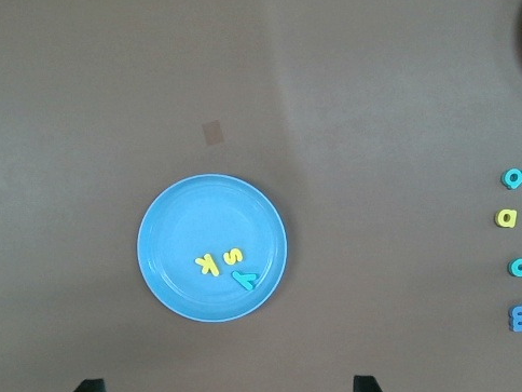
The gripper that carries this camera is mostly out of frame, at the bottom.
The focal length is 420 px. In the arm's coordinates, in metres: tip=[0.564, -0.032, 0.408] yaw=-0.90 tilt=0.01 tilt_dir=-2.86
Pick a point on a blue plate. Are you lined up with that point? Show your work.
Blue plate: pixel (215, 214)
Spot straight below the gripper: (252, 242)
Error right in the image ≈ -0.049 m
Error up in the image ≈ 0.039 m
Image right, in the arm's axes = (cos(yaw), sin(yaw)) = (cos(-0.90), sin(-0.90)) = (0.622, -0.783)
Image up, in the arm's axes = (-sin(yaw), cos(yaw)) = (0.783, 0.622)
Move = error right * image right + error up * image up = -0.049 * (0.622, -0.783) + 0.039 * (0.783, 0.622) = (0.000, 0.063) m
Target = tip + move = (0.564, -0.032) + (0.000, 0.063) = (0.564, 0.031) m
Length of the move = sqrt(0.000^2 + 0.063^2) = 0.063 m
Lined up (within 0.02 m)? 0.063 >= 0.02, so no
